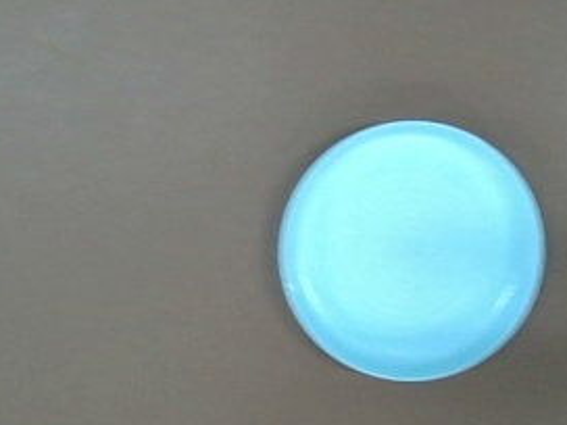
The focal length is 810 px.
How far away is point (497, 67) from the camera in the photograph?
1.882 ft

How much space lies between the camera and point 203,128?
58.3 cm

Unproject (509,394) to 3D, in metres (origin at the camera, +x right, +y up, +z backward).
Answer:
(0.170, -0.137, -0.591)

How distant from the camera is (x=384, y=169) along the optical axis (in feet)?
1.89

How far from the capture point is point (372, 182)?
578 mm

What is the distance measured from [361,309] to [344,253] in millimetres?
43

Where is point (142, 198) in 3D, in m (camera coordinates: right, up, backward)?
(-0.099, 0.009, -0.588)

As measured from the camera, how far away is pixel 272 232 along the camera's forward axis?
587mm

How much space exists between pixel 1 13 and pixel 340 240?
285 mm

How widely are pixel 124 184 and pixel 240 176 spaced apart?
83mm

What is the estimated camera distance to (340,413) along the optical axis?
59.5 centimetres

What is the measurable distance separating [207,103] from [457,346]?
25.2 centimetres

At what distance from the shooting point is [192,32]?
57.8cm

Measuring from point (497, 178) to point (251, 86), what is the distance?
0.19 m

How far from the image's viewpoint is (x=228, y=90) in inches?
22.85

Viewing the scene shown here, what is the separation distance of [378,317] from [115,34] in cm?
27.5

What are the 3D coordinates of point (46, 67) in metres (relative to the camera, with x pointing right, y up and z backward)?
(-0.164, 0.101, -0.583)

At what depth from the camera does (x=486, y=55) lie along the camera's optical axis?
57.3 cm
